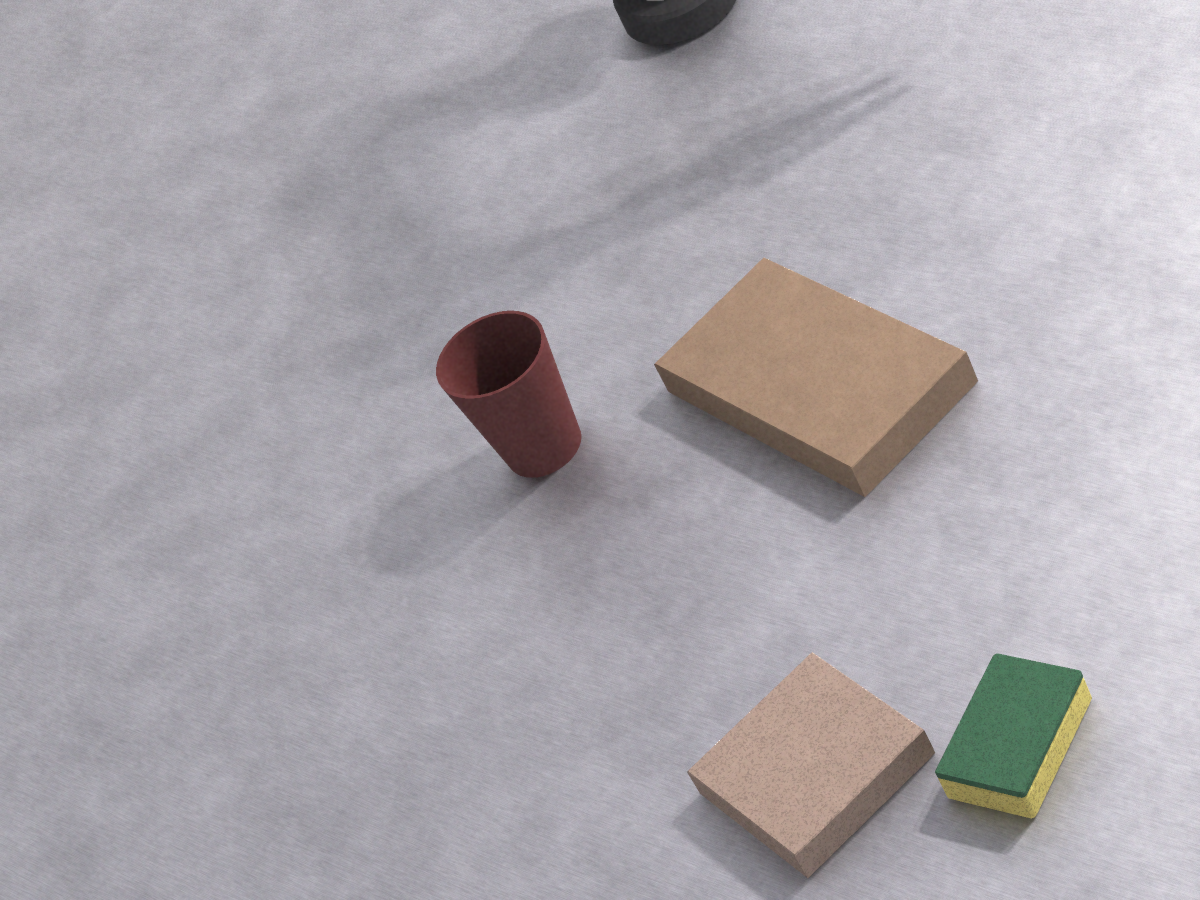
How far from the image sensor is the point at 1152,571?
1.85 m

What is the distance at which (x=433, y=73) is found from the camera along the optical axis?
2.56 metres

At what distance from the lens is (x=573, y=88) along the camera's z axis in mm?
2465

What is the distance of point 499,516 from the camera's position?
2.13 meters

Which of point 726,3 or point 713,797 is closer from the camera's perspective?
point 713,797

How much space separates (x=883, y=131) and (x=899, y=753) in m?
0.66

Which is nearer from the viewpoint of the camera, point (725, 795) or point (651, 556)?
point (725, 795)

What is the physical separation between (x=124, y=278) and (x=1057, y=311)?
3.033 feet

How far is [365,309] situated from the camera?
236.5 cm

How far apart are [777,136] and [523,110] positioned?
0.905 ft

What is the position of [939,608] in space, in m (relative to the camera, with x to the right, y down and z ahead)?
(0.238, 0.111, 1.902)

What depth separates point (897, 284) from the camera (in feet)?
7.01

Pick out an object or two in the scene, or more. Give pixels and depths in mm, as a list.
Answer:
- sponge (1014,735): 1767 mm
- box (817,375): 2051 mm

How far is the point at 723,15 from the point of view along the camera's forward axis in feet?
8.02

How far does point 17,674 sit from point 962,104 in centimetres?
90.7

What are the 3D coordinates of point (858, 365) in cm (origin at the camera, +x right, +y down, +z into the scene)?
(19.4, -6.4, 204.2)

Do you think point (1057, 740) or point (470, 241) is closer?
point (1057, 740)

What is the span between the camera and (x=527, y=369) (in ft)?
6.76
